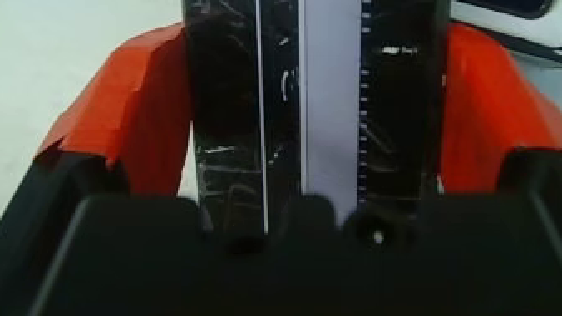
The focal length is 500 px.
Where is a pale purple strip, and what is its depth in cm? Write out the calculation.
Pixel: (333, 24)
Opposite edges: (298, 39), (361, 39)
Apparent size = 361 - 298 = 63 px
Real size: about 1.3 cm
Distance = focal length * real size / apparent size = 500 * 1.3 / 63 = 10.3 cm
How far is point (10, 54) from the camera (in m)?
0.168
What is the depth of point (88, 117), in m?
0.085
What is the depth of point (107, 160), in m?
0.078
